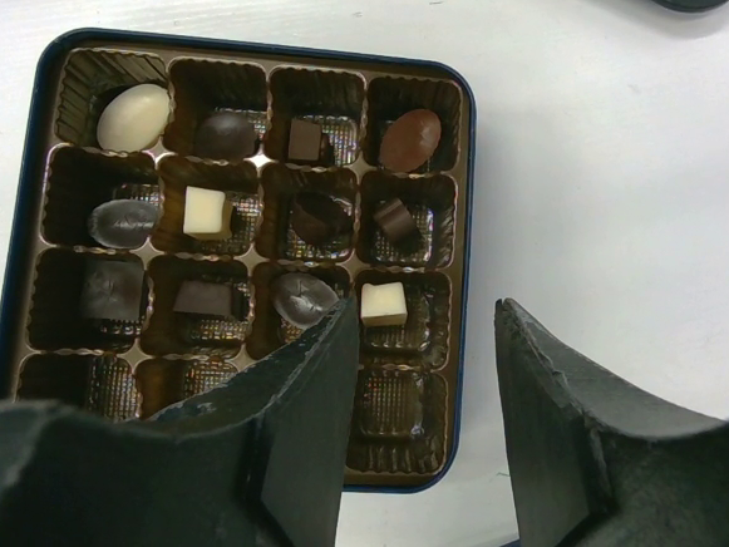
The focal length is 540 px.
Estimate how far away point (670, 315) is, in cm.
29.4
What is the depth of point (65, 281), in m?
0.23
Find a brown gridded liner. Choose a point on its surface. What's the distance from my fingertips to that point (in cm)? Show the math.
Where the fingertips would meet: pixel (425, 309), depth ≈ 15.0 cm
Brown gridded liner: pixel (170, 361), depth ≈ 23.3 cm
Ahead = object depth − fingertip depth = 23.3 − 15.0 = 8.3 cm
Right of the fingertips ≈ -11.1 cm
Down from the fingertips ≈ 3.2 cm
Distance = √(ahead² + right² + down²) = √(8.3² + (-11.1)² + 3.2²) = 14.2 cm
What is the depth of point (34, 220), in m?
0.22
